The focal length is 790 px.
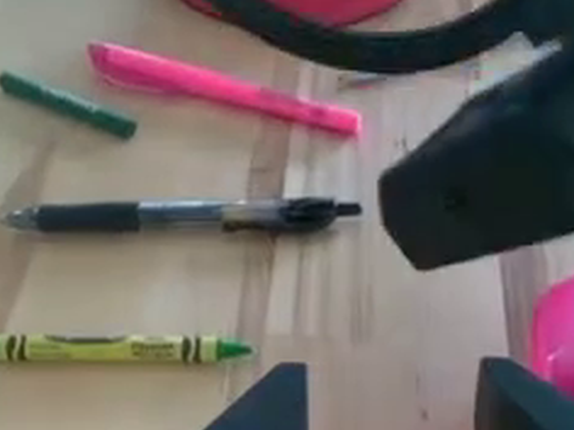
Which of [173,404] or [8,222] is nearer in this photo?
[173,404]

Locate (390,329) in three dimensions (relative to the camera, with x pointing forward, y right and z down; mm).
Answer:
(283, 38, 42)

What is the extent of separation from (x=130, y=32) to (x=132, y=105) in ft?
0.189

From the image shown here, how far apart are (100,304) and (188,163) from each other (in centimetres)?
7.9

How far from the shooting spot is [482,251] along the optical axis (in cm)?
13.9

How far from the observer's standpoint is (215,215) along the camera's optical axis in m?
0.315

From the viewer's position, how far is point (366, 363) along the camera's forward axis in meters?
0.273

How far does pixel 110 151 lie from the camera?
346mm

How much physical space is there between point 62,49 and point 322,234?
17.3 centimetres

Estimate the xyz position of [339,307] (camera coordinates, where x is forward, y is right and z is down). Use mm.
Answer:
(290, 20, 34)

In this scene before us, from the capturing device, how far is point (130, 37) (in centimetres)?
40.2

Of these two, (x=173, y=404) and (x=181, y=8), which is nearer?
(x=173, y=404)

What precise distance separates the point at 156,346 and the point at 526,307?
0.444 ft

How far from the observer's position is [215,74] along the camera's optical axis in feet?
1.217

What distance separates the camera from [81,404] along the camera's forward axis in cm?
26.3

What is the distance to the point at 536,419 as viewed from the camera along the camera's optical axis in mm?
81

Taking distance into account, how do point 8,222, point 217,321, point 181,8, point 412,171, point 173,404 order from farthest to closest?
point 181,8 > point 8,222 > point 217,321 > point 173,404 > point 412,171

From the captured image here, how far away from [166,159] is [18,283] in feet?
0.272

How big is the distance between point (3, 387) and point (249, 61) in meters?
0.196

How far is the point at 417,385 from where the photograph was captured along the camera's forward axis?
26.7cm

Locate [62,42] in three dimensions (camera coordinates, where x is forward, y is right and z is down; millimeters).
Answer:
(398, -111, -85)

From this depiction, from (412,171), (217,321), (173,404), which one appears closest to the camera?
(412,171)
